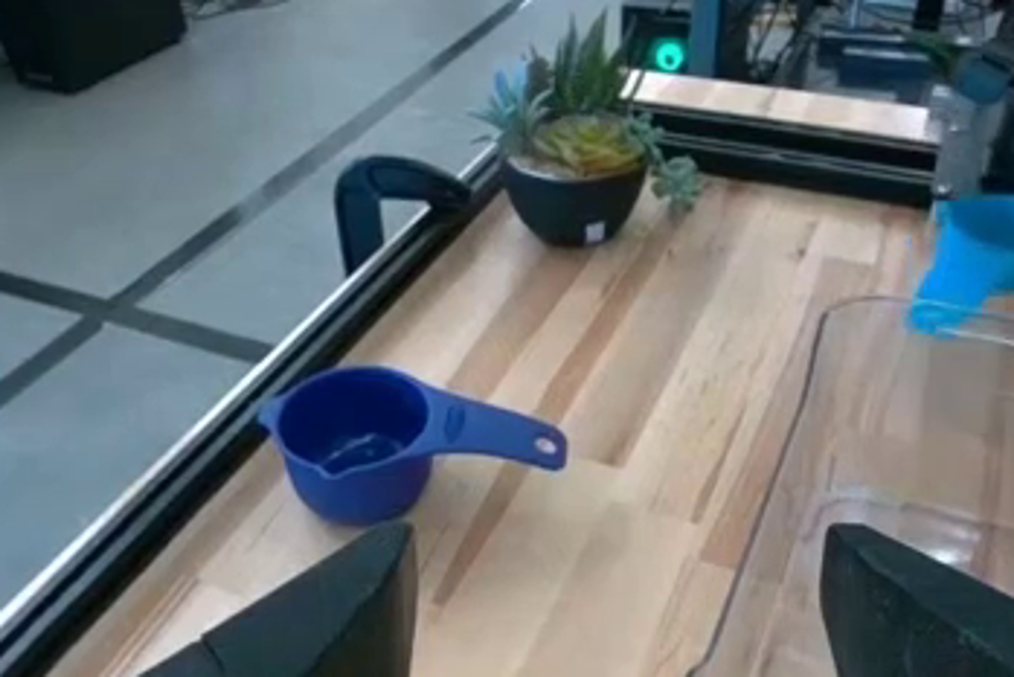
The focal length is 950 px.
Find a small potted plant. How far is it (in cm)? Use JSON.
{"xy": [576, 140], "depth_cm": 60.8}
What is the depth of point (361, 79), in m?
3.321
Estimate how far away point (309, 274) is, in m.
2.328
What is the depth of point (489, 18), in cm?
379.0
